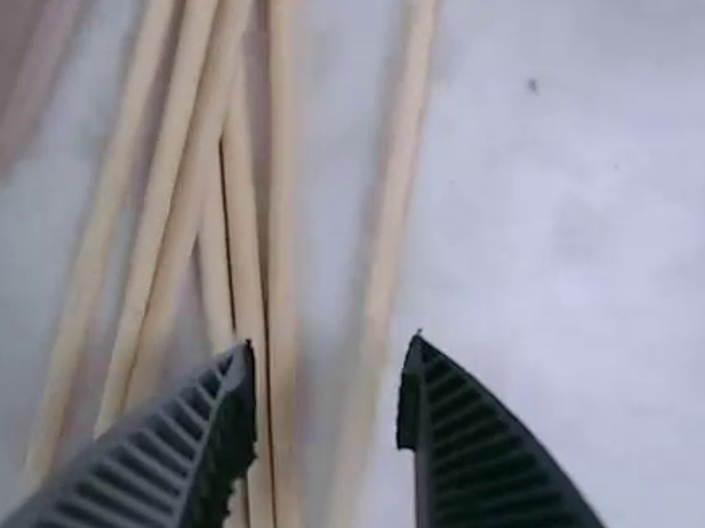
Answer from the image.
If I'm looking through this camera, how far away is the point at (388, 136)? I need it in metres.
0.131 metres
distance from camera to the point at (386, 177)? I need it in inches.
5.2 inches
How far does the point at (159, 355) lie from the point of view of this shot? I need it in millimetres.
145 millimetres
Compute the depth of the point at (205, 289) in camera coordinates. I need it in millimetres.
140 millimetres
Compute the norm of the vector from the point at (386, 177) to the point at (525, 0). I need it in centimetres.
3.8 centimetres
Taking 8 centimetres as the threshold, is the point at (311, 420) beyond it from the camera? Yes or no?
yes
